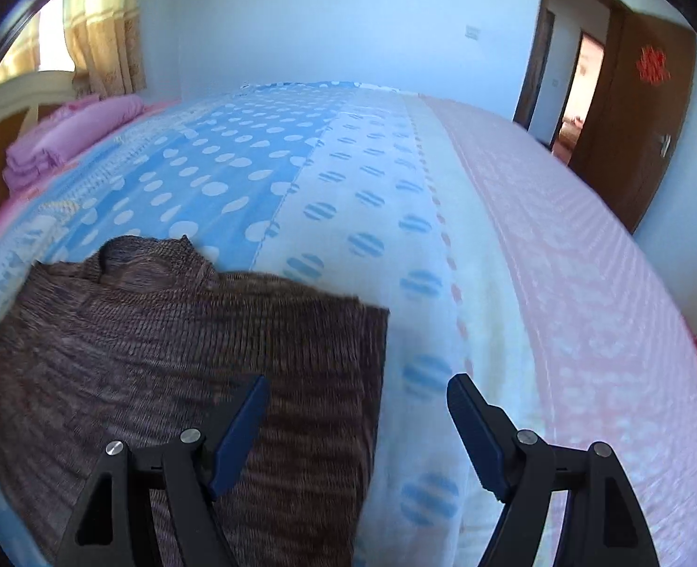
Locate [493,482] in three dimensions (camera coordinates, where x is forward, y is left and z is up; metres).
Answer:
(0.058, -0.040, -0.055)

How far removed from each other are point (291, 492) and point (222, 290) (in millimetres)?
130

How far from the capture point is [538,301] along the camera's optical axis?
204mm

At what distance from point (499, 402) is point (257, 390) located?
139 millimetres

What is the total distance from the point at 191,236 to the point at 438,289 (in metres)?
0.22

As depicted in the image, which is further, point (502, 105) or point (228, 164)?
point (502, 105)

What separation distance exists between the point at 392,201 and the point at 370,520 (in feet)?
0.88

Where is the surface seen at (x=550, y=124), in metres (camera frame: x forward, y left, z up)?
(2.677, -2.632, 2.165)

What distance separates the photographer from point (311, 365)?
0.479 ft

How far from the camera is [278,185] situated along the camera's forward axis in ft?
0.96

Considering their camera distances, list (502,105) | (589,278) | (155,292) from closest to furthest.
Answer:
(155,292) < (589,278) < (502,105)

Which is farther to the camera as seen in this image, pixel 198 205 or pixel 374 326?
pixel 198 205

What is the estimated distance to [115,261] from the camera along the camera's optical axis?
20.3 cm

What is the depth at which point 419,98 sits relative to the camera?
2.562 feet

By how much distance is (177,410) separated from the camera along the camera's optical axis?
0.12m

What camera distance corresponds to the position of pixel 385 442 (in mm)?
132

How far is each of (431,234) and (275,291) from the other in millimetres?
147

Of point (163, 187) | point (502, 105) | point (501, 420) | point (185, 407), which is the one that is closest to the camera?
point (501, 420)

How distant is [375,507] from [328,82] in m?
1.24

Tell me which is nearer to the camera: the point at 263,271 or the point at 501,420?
the point at 501,420

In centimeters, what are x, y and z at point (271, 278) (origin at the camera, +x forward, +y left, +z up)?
(18.6, 5.1, 0.4)

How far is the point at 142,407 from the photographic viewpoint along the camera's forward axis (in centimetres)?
12.3

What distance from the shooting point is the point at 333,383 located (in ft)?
0.47
